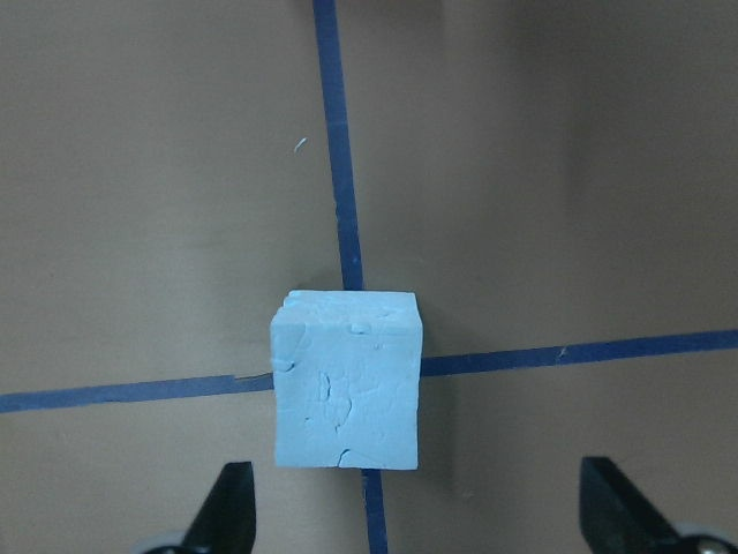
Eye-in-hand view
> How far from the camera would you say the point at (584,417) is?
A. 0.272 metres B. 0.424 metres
A. 0.272 metres
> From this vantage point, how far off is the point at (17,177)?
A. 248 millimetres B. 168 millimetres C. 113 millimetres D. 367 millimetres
A. 248 millimetres
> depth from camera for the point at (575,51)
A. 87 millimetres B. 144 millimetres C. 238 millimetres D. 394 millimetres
C. 238 millimetres
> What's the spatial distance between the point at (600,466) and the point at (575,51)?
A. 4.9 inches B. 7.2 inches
B. 7.2 inches
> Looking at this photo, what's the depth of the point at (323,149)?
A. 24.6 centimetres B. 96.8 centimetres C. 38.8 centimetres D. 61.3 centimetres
A. 24.6 centimetres
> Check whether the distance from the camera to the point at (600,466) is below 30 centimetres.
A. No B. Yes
B. Yes
